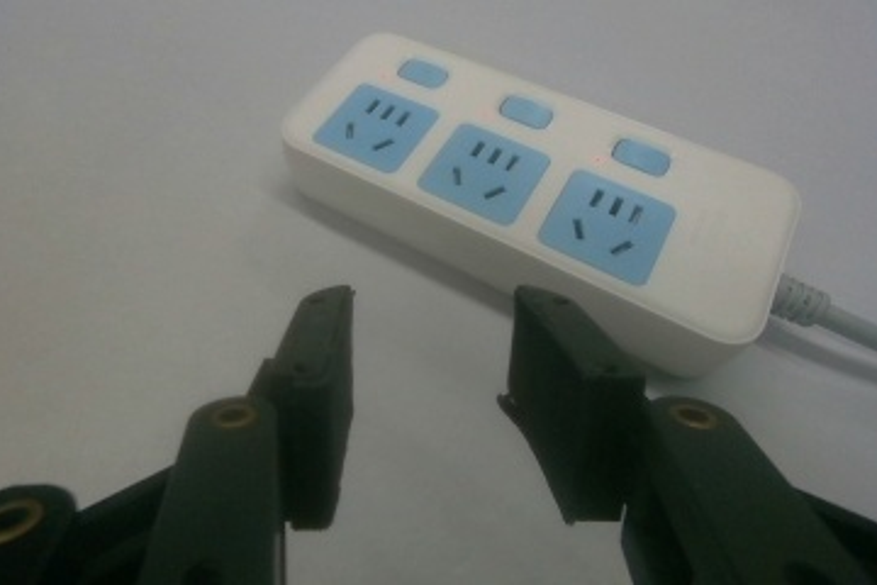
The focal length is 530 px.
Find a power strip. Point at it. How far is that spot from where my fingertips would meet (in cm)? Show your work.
Where the fingertips would meet: at (428, 323), depth ≈ 11.2 cm
Power strip: at (529, 184), depth ≈ 17.2 cm
Forward = object depth - fingertip depth = 17.2 - 11.2 = 6.0 cm
Right of the fingertips ≈ 3.8 cm
Down from the fingertips ≈ -4.2 cm
Distance = √(forward² + right² + down²) = √(6.0² + 3.8² + (-4.2)²) = 8.3 cm
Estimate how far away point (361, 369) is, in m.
0.175
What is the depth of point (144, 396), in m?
0.172
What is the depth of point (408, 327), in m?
0.181
